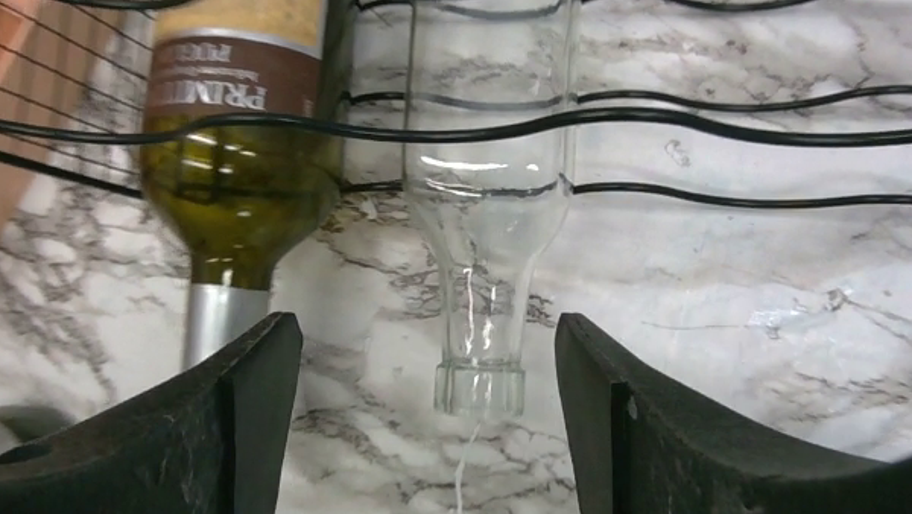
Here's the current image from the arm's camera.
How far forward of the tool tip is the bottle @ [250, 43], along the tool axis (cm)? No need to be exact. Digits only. 11
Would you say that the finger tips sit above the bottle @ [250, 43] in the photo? No.
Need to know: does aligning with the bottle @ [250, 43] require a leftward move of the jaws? Yes.
